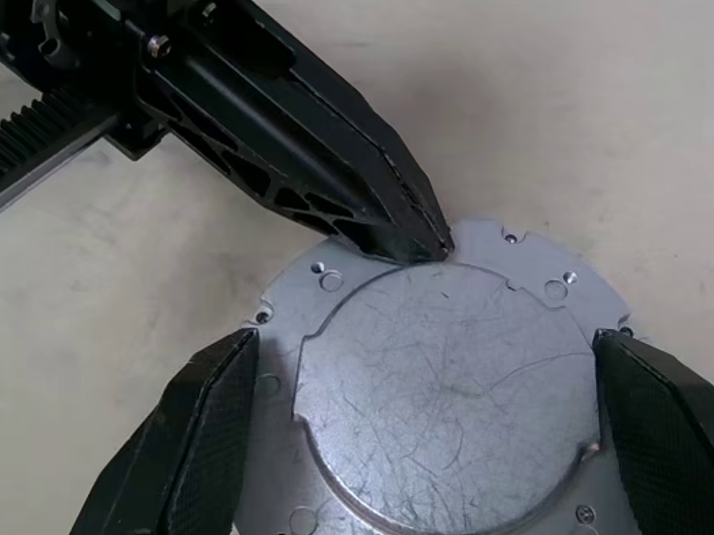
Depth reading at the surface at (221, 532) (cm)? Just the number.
7.8
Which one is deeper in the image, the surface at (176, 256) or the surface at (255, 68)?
surface at (176, 256)
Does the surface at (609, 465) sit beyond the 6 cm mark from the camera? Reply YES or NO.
YES.
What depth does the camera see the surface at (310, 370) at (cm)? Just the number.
10.0
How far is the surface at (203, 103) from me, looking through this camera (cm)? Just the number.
10.2
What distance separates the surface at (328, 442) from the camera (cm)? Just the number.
9.3
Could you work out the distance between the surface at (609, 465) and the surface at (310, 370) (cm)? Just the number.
5.4
